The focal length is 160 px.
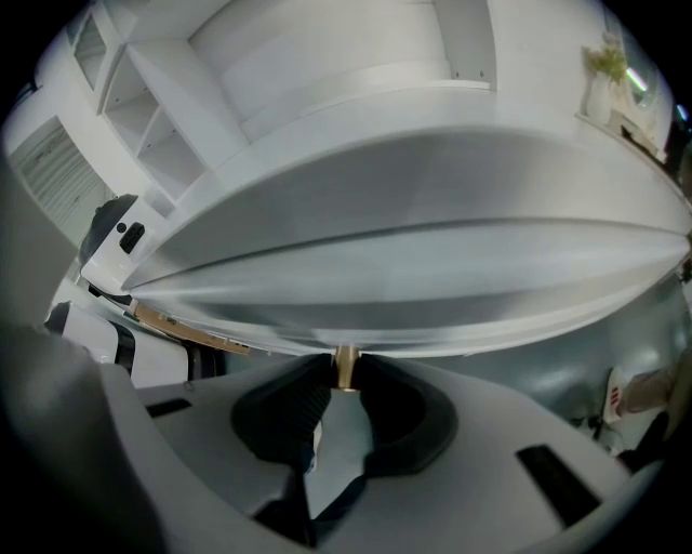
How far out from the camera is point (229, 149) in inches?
14.07

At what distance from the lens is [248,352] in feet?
3.25

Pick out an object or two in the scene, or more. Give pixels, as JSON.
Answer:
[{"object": "small brass knob", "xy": [345, 366]}]

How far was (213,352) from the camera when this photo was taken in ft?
3.21
